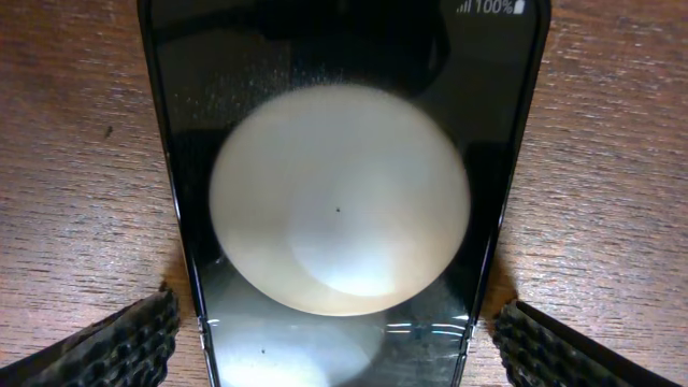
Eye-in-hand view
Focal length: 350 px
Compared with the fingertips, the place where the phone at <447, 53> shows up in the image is higher.
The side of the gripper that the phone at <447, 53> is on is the right.
